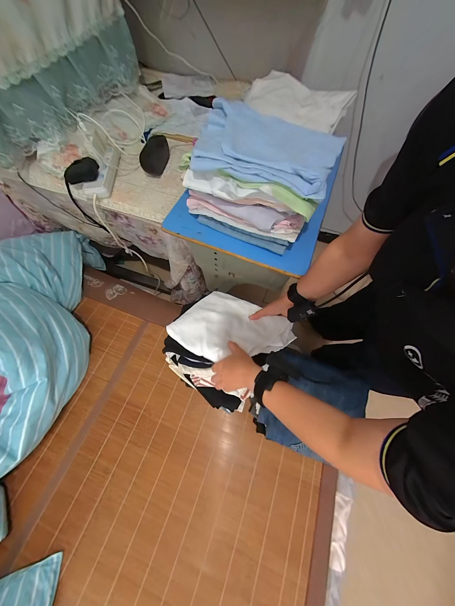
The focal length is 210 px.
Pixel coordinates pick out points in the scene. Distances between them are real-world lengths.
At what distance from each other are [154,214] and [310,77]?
0.818 metres

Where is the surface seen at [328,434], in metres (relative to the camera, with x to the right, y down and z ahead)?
(0.139, 0.181, 0.290)

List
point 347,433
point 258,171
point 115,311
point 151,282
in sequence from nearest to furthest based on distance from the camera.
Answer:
point 347,433
point 258,171
point 115,311
point 151,282

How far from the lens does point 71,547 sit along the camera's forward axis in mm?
555

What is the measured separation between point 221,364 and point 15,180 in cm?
91.6

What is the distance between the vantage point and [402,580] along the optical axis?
35.69 inches

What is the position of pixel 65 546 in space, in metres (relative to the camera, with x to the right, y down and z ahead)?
(-0.424, 0.636, 0.554)

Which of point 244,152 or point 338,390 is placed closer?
point 244,152

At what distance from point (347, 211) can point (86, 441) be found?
1679 mm

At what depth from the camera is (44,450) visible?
2.109 feet

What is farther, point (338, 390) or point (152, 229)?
point (152, 229)

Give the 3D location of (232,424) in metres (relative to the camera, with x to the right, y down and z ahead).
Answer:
(0.017, 0.391, 0.683)

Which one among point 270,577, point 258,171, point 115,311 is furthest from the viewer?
point 115,311

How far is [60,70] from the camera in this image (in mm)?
614

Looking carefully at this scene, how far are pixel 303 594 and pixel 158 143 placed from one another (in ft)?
4.248

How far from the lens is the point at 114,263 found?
1.422 meters

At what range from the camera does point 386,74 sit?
77.6 centimetres

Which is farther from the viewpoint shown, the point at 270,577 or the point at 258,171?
the point at 270,577

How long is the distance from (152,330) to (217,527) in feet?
1.982

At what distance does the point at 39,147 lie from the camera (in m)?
0.652

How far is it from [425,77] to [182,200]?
1.048 m

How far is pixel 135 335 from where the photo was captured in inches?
31.32

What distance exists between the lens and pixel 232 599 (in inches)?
20.05
